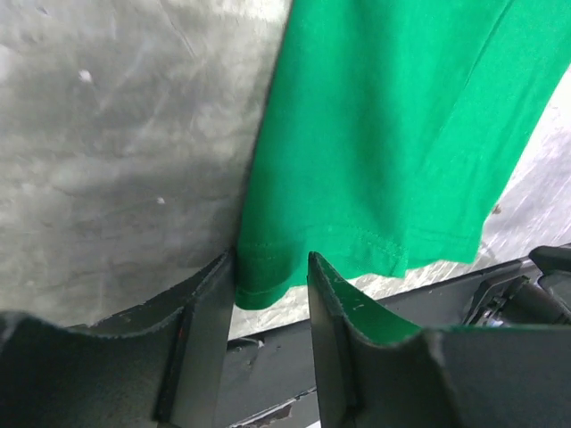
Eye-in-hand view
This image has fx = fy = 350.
Relative to the gripper, the green cloth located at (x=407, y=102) is on the right.
Measured along the approach axis, the fingertips are short of the green cloth by 5.1 centimeters.
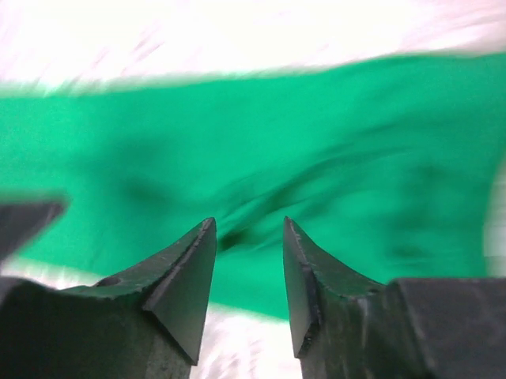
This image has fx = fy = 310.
Relative to the gripper, the green cloth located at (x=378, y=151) is on the right.
Measured along the approach axis, the fingertips are short of the green cloth by 8.0 centimeters.
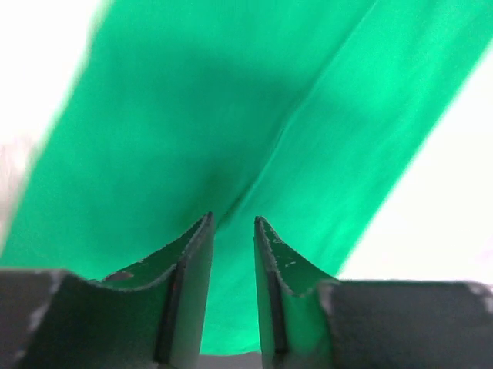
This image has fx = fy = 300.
Relative to the gripper, the green cloth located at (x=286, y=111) is on the right.
Measured along the approach axis, the fingertips are short of the green cloth by 6.4 centimeters.
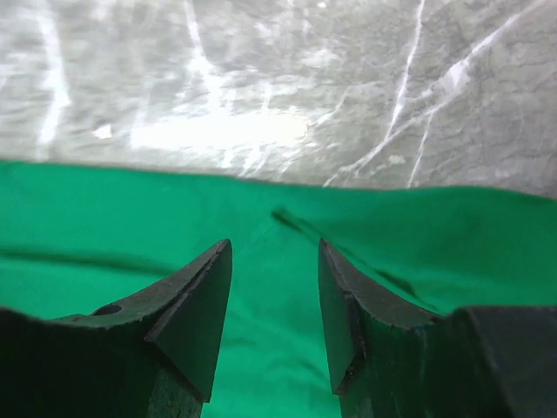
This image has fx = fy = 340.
Relative to the gripper, the green cloth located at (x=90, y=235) is on the left.
Measured along the approach axis, the fingertips are short of the green cloth by 6.4 centimeters.
